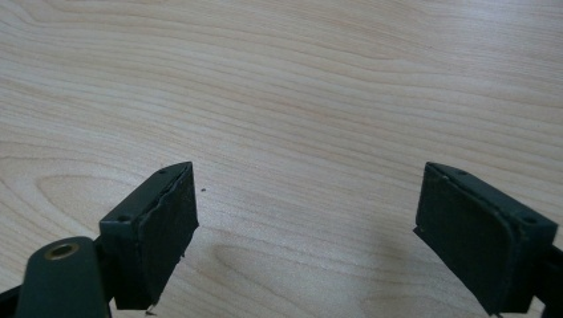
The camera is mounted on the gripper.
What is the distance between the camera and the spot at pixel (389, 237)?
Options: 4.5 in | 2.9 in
4.5 in
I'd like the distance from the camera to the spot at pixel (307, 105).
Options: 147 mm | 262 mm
147 mm
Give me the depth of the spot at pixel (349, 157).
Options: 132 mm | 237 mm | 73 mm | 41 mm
132 mm
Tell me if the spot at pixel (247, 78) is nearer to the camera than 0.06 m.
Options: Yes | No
No
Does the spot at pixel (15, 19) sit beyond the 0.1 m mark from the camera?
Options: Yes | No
Yes
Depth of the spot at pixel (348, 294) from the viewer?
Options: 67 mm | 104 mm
104 mm
